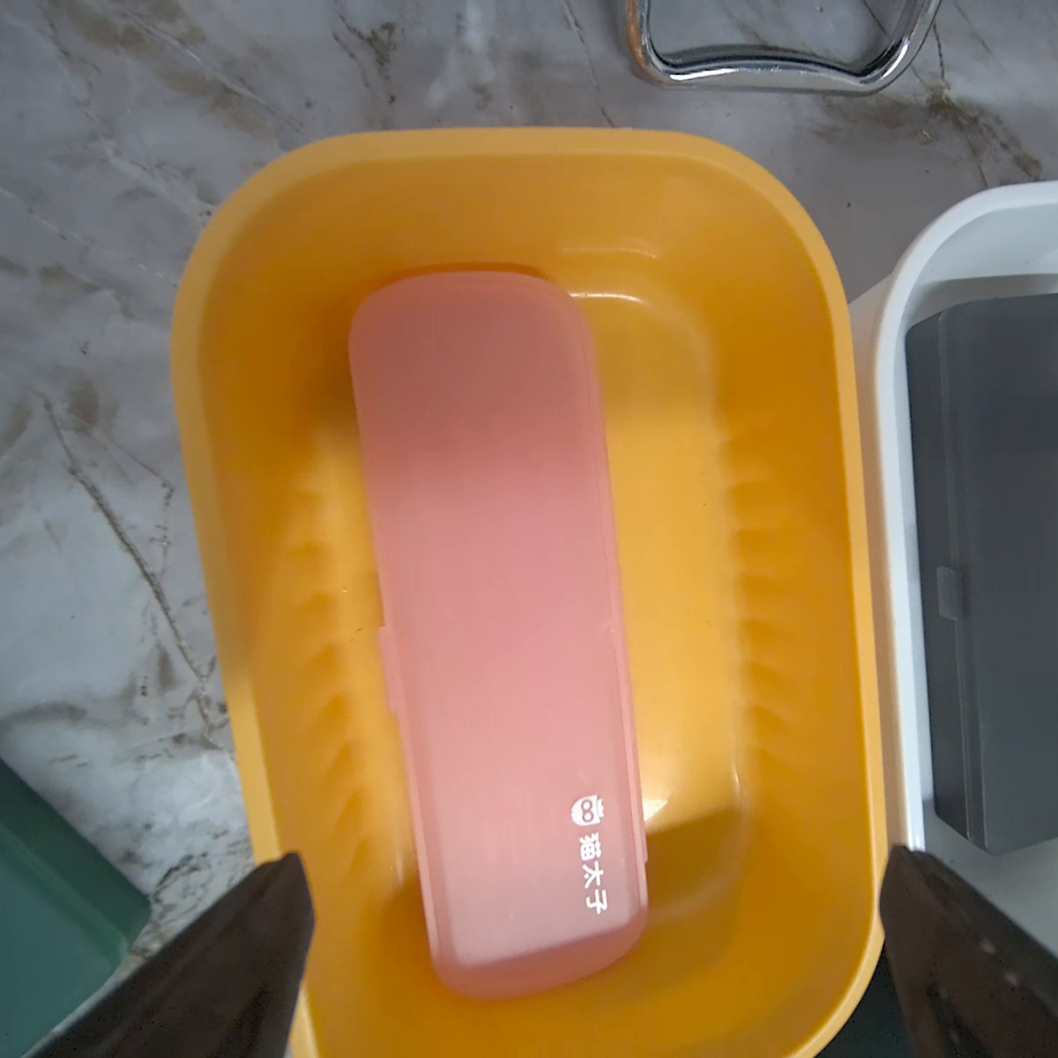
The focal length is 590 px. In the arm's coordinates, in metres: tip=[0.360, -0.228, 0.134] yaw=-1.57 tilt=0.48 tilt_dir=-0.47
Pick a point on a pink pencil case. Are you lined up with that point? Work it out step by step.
Pink pencil case: pixel (502, 623)
Going straight down, the gripper lands at: (527, 708)
Gap right in the picture: about -0.008 m
Gap up in the picture: about 0.026 m
Picture right, in the arm's axes = (cos(yaw), sin(yaw)) = (cos(-1.57), sin(-1.57)) = (0.001, -1.000)
Picture up, in the arm's axes = (-sin(yaw), cos(yaw)) = (1.000, 0.001)
Move = gap right * picture right + gap up * picture up = -0.008 * (0.001, -1.000) + 0.026 * (1.000, 0.001) = (0.026, 0.008) m
Target = tip + move = (0.360, -0.228) + (0.026, 0.008) = (0.386, -0.220) m
Length of the move = sqrt(0.026^2 + 0.008^2) = 0.027 m
Lined up (within 0.02 m)? 0.027 >= 0.02, so no
